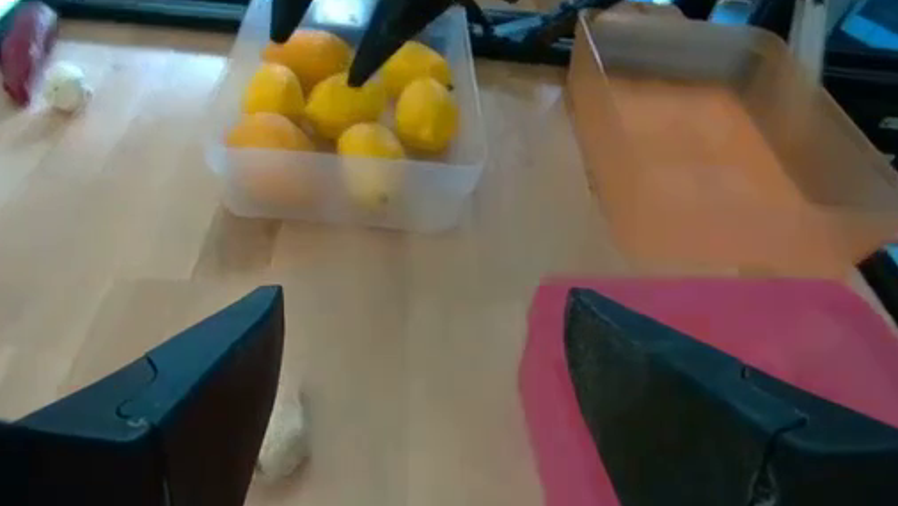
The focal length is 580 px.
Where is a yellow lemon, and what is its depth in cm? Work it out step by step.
Position in the image: (426, 107)
Endpoints: (396, 116), (458, 116)
Size in the image = 458 − 396 = 62 px
True size ≈ 4.8 cm
Depth = focal length × true size / size in the image = 580 × 4.8 / 62 = 44.9 cm
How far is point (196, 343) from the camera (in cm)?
7.9
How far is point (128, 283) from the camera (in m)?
0.358
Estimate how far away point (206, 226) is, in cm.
39.5
